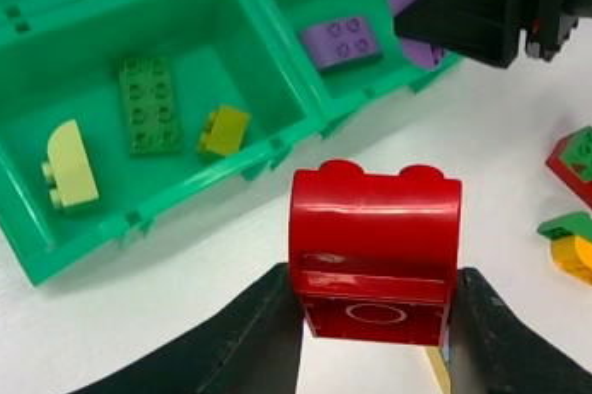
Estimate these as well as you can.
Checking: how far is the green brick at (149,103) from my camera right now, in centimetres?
About 42.0 cm.
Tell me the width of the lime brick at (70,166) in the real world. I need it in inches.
About 1.0 in.
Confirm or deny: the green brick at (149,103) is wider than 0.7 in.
Yes.
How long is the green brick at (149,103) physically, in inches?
About 2.5 in.
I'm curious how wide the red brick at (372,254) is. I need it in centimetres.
About 3.1 cm.
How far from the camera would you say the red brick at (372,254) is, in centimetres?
About 12.3 cm.
